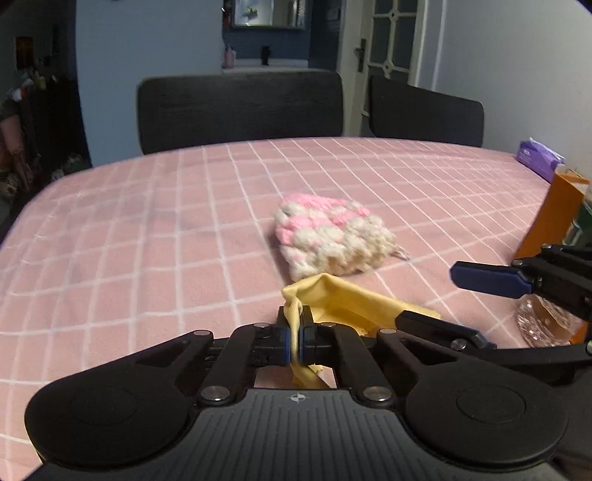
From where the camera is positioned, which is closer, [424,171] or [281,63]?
[424,171]

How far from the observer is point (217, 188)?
0.317 metres

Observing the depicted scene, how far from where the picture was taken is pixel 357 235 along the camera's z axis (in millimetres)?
202

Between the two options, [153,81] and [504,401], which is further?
[153,81]

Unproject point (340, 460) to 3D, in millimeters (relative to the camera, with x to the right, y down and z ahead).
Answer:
(8, 39, 39)

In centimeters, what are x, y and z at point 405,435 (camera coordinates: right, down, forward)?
(2.2, 3.8, 4.4)

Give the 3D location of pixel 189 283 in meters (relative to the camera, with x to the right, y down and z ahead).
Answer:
(-0.084, 0.028, 0.201)

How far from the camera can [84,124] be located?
1220 millimetres

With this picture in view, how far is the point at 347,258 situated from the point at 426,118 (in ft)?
2.051

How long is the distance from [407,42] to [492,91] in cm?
67.5

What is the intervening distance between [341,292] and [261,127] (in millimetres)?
422

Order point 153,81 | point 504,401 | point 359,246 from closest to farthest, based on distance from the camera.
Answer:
point 504,401 < point 359,246 < point 153,81

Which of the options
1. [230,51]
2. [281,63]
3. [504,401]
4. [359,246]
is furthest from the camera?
[281,63]

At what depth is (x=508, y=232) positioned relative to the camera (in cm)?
29.3

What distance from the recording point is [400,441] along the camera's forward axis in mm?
42

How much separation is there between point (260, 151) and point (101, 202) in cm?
25.0

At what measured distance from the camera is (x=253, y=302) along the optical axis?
191 mm

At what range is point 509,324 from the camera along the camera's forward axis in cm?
17.9

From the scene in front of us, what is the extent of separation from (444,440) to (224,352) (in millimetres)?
68

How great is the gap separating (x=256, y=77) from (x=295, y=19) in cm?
202.5

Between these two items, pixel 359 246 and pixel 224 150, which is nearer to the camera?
pixel 359 246

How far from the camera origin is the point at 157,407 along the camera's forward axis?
0.161ft

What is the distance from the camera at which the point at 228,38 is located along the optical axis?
1656 millimetres
